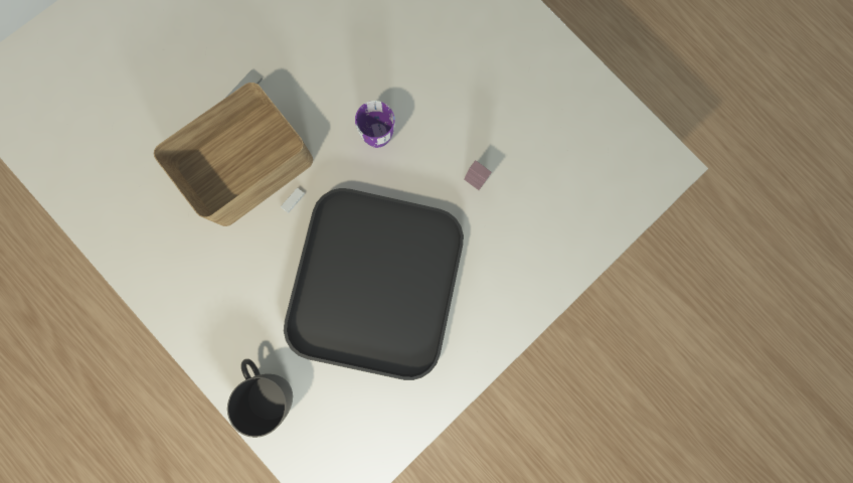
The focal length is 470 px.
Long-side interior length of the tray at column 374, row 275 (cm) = 31.8
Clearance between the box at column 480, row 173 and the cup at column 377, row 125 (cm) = 16.1
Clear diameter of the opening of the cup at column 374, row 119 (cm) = 6.9
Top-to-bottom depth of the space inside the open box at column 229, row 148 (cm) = 9.2
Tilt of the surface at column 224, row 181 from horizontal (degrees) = 0
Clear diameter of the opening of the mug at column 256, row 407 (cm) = 9.5
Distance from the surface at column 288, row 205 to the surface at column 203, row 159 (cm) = 19.6
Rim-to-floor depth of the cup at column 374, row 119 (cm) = 8.2
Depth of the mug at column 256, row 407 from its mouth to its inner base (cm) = 8.1
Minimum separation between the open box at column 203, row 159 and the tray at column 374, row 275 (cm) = 7.2
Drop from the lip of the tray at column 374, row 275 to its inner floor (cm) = 3.0
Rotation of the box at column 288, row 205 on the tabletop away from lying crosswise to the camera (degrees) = 51
